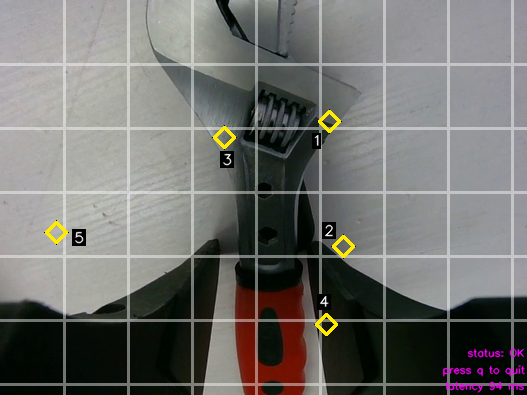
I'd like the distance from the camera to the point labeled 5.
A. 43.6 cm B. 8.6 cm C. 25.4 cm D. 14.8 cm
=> D
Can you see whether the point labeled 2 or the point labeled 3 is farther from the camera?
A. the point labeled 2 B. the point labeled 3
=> A
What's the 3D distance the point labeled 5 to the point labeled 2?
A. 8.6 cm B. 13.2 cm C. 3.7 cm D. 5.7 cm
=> B
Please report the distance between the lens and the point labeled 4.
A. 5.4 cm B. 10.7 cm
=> B
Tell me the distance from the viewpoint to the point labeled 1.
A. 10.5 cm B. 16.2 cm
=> A
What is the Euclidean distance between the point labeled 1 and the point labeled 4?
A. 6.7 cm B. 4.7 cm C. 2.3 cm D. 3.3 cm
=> A
